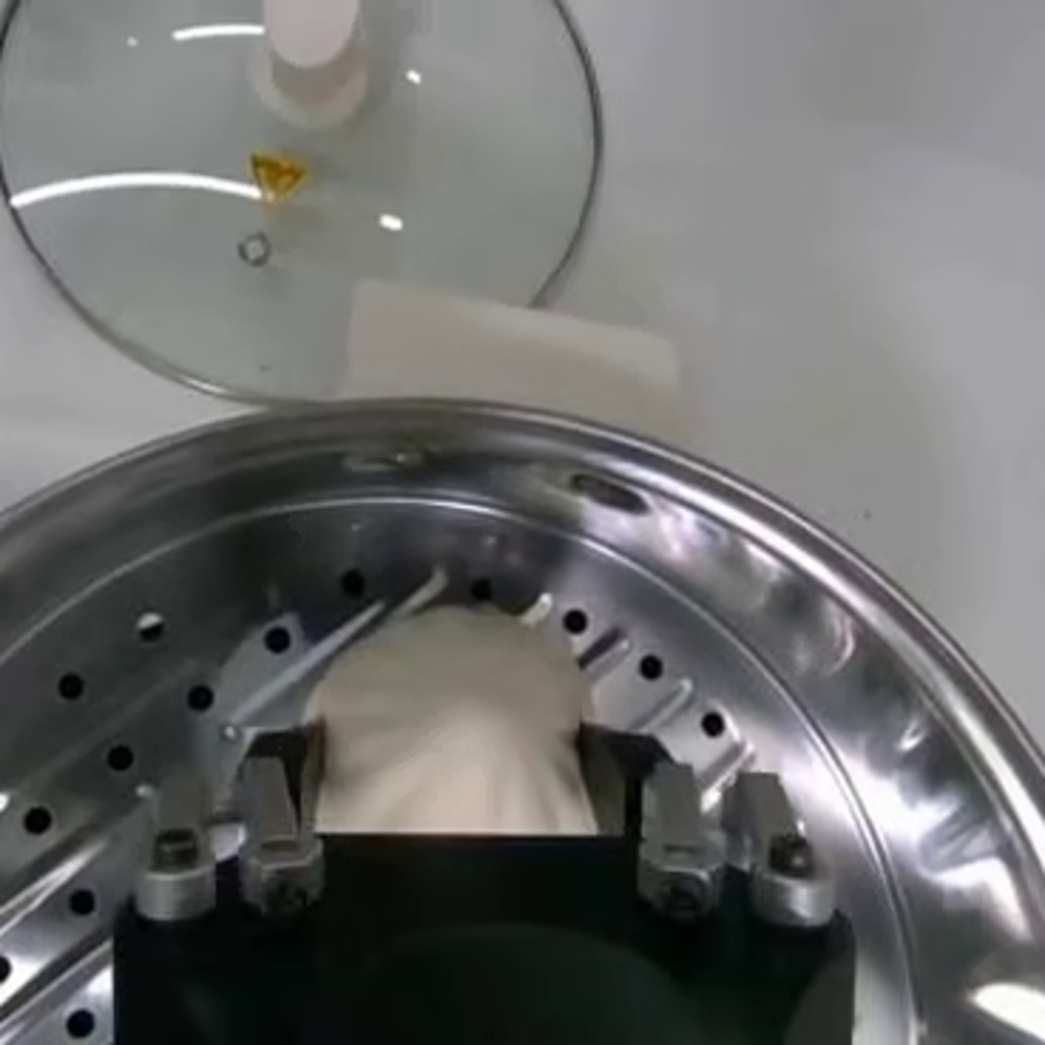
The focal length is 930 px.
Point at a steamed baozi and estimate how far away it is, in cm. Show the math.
Location: (450, 736)
Endpoints: (322, 719), (580, 719)
Span in the image = 580 - 322 = 258 px
Actual span ≈ 6.5 cm
Depth = focal length * actual span / span in the image = 930 * 6.5 / 258 = 23.4 cm
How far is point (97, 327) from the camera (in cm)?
41.5
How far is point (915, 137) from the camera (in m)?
0.482
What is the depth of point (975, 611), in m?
0.433
